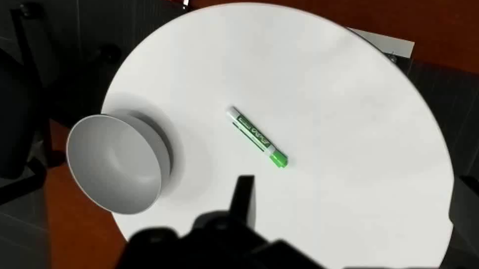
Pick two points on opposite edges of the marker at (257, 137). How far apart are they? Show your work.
Actual size ≈ 12.0 cm
Opposite edges: (228, 110), (286, 165)
Size in pixels = √((286 − 228)² + (165 − 110)²) = 80 px
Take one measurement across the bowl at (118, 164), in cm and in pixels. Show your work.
Actual size ≈ 17.9 cm
Opposite edges: (68, 164), (170, 164)
Size in pixels = 170 − 68 = 102 px
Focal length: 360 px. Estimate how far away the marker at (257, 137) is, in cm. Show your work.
Depth = focal length × actual size ÷ size in pixels = 360 × 12.0 ÷ 80 = 54.0 cm
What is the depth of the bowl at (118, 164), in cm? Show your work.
Depth = focal length × actual size ÷ size in pixels = 360 × 17.9 ÷ 102 = 63.2 cm
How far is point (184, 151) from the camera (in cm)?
60.4
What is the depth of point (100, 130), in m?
0.621
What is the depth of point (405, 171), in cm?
51.8
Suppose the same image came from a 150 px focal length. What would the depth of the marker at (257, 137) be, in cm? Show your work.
Depth = focal length × actual size ÷ size in pixels = 150 × 12.0 ÷ 80 = 22.5 cm
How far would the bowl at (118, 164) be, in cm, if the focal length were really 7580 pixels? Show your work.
Depth = focal length × actual size ÷ size in pixels = 7580 × 17.9 ÷ 102 = 1330.2 cm
